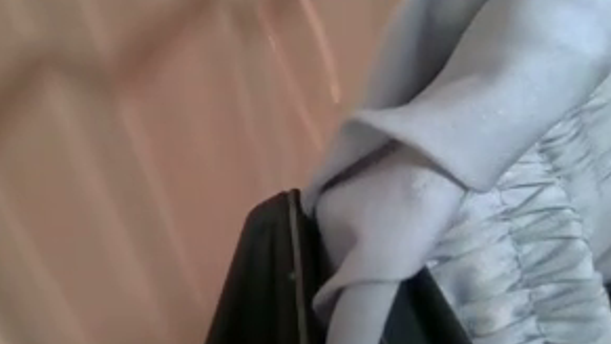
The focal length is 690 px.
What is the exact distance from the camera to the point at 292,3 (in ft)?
2.69

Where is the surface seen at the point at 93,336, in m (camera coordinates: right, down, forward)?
(-0.247, 0.190, 0.773)

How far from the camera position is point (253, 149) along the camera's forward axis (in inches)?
32.59

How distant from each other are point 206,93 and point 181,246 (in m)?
0.19

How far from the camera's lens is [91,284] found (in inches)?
29.26

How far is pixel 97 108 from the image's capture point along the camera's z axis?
681 millimetres

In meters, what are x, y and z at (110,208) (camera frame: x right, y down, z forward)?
(-0.203, 0.037, 0.704)

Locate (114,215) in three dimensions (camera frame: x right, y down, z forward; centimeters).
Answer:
(-20.1, 4.4, 71.1)

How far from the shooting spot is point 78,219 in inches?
27.48

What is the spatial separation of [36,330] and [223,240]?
9.79 inches

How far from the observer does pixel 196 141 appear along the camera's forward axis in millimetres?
778

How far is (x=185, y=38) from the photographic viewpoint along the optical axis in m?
0.73

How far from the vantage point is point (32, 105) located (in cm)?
62.7

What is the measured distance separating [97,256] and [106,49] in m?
0.22

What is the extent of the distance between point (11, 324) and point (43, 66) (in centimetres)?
26.8

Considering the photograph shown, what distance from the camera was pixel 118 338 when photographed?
789 millimetres

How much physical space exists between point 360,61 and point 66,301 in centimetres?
47.6
